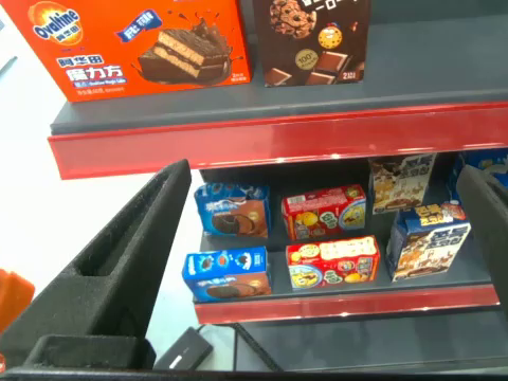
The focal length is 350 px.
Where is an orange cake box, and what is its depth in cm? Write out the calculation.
Location: (125, 48)
Opposite edges: (35, 50), (246, 50)
Size in the image = 246 - 35 = 211 px
True size ~ 16.4 cm
Distance = focal length * true size / size in the image = 350 * 16.4 / 211 = 27.2 cm
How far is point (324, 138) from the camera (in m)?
0.285
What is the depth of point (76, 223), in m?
1.269
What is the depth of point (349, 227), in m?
0.642
